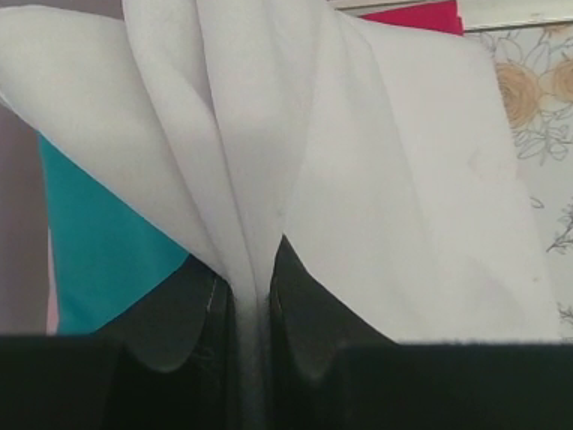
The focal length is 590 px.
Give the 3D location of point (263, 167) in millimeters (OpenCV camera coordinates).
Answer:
(-5, -10, 122)

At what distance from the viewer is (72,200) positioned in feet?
0.984

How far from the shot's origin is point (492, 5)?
0.348 m

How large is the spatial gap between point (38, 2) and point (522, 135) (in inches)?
11.76

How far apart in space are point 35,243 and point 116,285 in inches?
4.50

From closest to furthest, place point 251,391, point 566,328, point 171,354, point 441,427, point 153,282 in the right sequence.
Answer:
1. point 441,427
2. point 171,354
3. point 251,391
4. point 153,282
5. point 566,328

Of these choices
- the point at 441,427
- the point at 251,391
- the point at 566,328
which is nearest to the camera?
the point at 441,427

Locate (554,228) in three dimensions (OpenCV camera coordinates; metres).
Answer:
(0.142, 0.007, 0.322)

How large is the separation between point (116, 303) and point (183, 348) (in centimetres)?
23.8

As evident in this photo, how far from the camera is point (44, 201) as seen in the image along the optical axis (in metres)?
0.388

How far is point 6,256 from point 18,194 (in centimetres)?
4.1

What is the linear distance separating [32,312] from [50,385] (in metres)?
0.376

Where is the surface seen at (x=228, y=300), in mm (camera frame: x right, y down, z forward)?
(-10, 15, 105)

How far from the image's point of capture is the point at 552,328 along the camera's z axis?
0.274m

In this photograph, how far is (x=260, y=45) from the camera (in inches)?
4.75

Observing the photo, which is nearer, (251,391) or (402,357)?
(402,357)

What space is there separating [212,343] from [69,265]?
240 mm

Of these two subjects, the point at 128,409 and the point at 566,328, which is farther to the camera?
the point at 566,328

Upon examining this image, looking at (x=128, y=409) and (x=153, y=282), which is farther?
(x=153, y=282)

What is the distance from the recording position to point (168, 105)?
11.5cm

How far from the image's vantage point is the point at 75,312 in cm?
30.2

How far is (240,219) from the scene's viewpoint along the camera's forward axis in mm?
121

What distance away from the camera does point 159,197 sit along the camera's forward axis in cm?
12.3
